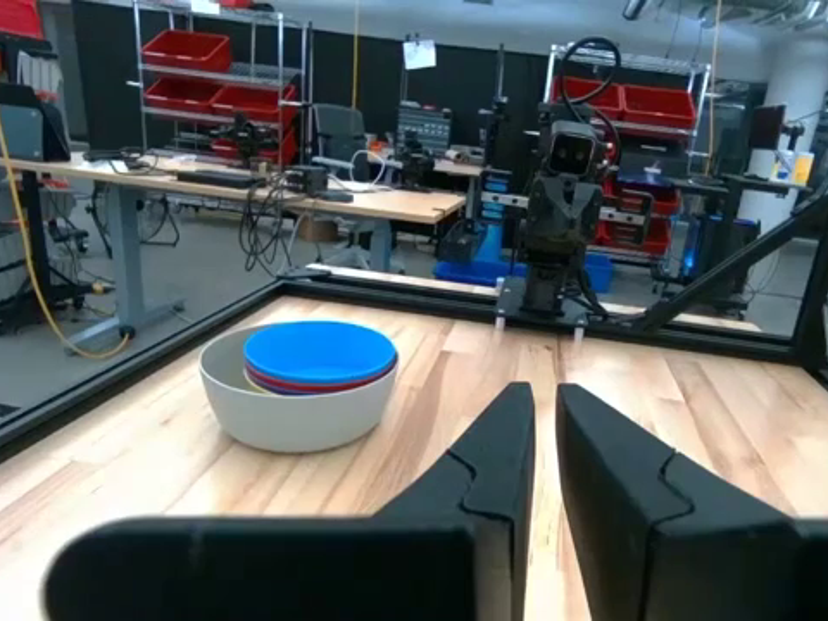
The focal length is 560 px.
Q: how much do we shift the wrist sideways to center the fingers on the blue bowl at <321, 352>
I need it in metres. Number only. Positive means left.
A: 0.166
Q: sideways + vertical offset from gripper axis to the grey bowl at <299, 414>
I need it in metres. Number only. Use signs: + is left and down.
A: (0.154, 0.151)
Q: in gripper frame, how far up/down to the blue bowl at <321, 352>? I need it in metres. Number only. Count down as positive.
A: 0.145
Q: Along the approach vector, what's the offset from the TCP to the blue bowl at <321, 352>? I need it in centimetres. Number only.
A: 35.7
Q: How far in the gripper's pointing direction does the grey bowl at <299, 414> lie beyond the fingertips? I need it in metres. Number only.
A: 0.258
